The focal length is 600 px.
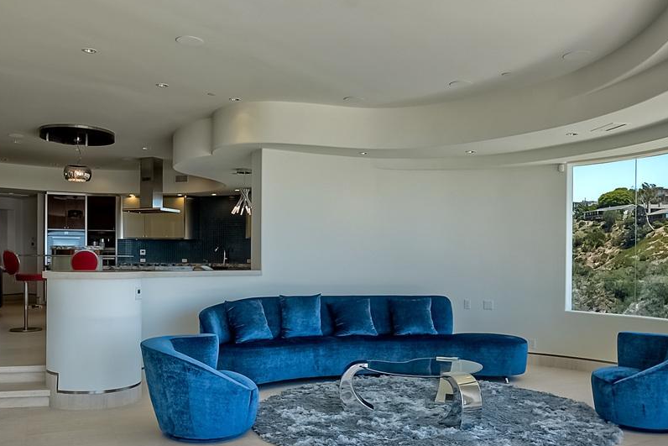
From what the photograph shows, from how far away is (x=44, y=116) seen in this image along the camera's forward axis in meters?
7.60

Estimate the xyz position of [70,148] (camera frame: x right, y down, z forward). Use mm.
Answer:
(-4329, -1218, 9723)

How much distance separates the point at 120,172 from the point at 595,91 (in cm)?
936

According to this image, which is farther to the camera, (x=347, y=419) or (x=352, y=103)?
(x=352, y=103)

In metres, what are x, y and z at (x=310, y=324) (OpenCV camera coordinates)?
(-0.28, 1.18, 6.86)

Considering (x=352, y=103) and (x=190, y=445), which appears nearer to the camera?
(x=190, y=445)

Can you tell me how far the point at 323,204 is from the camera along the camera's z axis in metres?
7.80

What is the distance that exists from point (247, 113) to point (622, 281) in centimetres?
497

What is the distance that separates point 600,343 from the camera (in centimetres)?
736

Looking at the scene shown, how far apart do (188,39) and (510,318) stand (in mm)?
5515

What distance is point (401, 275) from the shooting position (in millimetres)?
8155

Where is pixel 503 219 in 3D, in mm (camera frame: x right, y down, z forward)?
(2287, -37, 8177)

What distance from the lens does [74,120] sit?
788 cm

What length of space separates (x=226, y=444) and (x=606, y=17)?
13.8 feet

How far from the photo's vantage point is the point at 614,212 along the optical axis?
7.51 m

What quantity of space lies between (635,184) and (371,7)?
180 inches

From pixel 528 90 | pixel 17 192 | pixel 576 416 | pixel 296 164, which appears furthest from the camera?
pixel 17 192

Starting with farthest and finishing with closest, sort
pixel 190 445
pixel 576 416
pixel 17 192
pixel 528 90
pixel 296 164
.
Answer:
pixel 17 192 > pixel 296 164 > pixel 528 90 > pixel 576 416 > pixel 190 445

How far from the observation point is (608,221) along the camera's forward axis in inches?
297

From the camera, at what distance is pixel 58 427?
466cm

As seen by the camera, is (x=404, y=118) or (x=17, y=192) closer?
(x=404, y=118)

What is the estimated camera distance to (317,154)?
7.80 metres

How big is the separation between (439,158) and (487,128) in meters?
1.40
